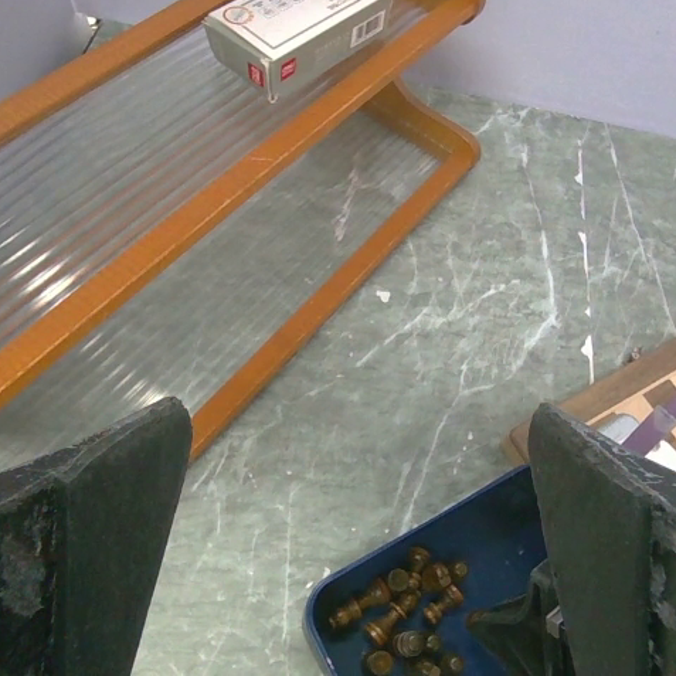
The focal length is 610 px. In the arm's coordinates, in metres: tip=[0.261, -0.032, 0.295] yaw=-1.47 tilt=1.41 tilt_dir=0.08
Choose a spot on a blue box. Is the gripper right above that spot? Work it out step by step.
Blue box: pixel (486, 533)
Going straight down, the gripper lands at: (301, 585)
Offset right in the image ≈ 0.125 m
Offset up in the image ≈ 0.038 m
Image right, in the arm's axes = (cos(yaw), sin(yaw)) = (cos(-1.47), sin(-1.47)) = (0.101, -0.995)
Image up, in the arm's axes = (-sin(yaw), cos(yaw)) = (0.995, 0.101)
Move = offset right × image right + offset up × image up = 0.125 × (0.101, -0.995) + 0.038 × (0.995, 0.101) = (0.050, -0.121) m
New position = tip + move = (0.261, -0.032) + (0.050, -0.121) = (0.311, -0.153) m
Distance to move = √(0.050² + (-0.121)²) = 0.131 m
Lined up (within 0.02 m)? 0.131 ≥ 0.02, so no
